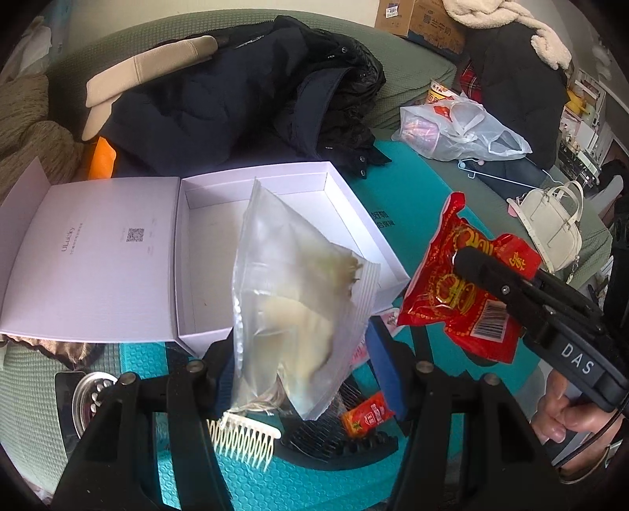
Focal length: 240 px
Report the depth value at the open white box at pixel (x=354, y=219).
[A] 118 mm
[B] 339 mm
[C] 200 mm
[B]

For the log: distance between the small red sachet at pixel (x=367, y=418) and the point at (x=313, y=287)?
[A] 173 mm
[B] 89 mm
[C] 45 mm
[A]

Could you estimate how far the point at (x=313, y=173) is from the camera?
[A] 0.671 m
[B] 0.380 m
[B]

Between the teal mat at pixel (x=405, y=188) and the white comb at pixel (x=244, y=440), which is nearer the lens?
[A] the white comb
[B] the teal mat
[A]

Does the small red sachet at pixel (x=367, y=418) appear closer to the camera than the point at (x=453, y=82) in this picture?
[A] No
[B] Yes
[B]

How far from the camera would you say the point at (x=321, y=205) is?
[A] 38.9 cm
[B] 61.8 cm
[A]

